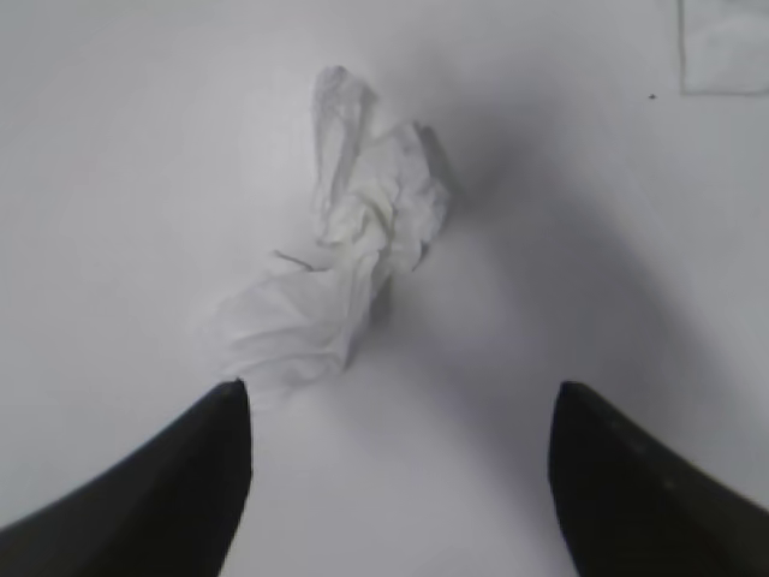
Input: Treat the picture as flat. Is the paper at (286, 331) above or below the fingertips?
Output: Above.
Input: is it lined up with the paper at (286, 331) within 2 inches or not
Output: Yes.
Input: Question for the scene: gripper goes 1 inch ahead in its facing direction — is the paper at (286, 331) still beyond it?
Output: Yes.
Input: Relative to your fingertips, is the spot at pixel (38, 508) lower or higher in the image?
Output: Lower.
